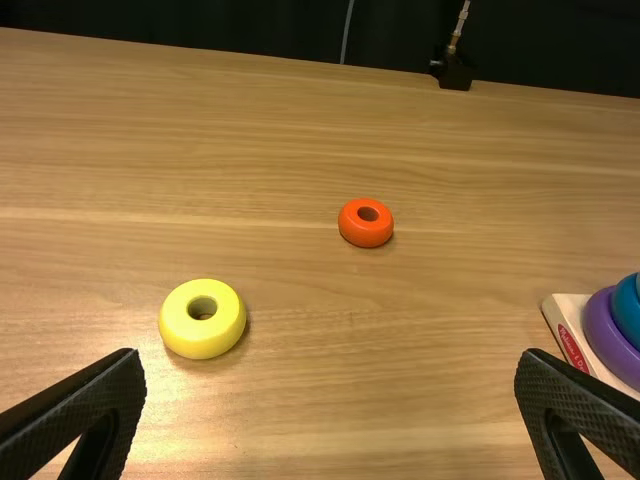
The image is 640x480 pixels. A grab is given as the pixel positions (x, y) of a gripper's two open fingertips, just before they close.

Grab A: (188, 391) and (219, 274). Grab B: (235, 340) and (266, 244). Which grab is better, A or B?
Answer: A

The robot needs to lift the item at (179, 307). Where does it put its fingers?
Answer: [[140, 337], [263, 315]]

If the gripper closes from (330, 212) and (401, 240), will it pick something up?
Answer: Yes

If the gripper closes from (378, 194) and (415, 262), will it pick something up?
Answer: No

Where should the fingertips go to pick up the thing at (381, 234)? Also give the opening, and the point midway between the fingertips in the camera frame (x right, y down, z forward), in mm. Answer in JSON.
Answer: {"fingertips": [[325, 218], [403, 240]], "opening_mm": 64, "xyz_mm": [32, -7, 311]}

